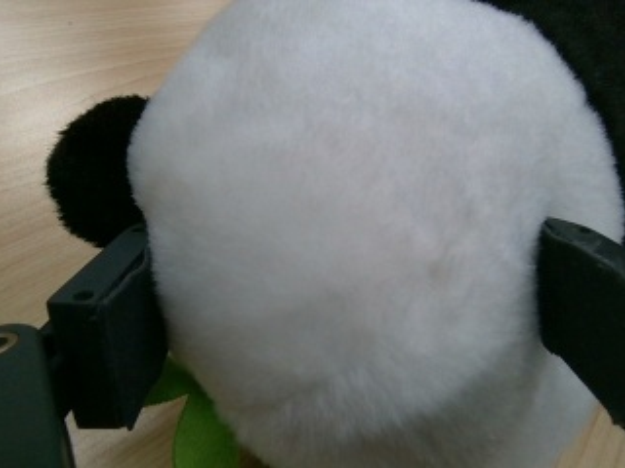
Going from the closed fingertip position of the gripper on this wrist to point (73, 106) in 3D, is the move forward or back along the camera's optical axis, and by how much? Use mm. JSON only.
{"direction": "forward", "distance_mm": 89}

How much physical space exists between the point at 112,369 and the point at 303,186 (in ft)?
0.14

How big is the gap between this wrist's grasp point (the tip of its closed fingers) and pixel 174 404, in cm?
7.0

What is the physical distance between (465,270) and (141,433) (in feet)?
0.34

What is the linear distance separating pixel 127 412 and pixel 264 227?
3.9 centimetres

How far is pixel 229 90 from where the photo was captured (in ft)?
0.29

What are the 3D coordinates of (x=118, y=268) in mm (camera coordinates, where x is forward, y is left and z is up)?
(74, 34, -6)

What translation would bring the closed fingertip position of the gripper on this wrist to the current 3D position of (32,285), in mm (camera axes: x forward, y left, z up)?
(28, 104, -10)

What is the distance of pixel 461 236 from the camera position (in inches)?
3.25

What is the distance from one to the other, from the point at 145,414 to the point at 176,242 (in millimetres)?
70

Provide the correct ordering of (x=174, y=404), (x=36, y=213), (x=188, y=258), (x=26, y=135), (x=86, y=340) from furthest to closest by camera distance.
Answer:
(x=26, y=135), (x=36, y=213), (x=174, y=404), (x=188, y=258), (x=86, y=340)

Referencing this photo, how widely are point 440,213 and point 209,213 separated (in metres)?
0.04

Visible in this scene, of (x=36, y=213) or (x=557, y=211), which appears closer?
(x=557, y=211)

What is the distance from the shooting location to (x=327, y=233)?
3.02 inches

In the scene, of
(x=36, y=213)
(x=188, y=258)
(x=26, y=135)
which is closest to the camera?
(x=188, y=258)

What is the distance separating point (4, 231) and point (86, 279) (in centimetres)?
11.1

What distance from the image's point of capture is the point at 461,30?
9.3 cm

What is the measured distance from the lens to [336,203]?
77 mm

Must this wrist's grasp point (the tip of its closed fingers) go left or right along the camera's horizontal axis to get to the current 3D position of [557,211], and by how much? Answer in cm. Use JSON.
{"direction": "right", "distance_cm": 4.3}

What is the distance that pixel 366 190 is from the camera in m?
0.08

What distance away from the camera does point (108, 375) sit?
0.07 metres

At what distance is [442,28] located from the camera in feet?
0.30

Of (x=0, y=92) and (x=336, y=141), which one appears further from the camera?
(x=0, y=92)

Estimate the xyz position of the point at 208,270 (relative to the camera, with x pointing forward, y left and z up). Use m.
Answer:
(0.085, 0.021, -0.007)

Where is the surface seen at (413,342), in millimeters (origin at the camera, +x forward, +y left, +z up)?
(79, -19, -20)

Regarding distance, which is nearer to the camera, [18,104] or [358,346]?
[358,346]

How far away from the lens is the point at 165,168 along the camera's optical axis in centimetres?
9.0
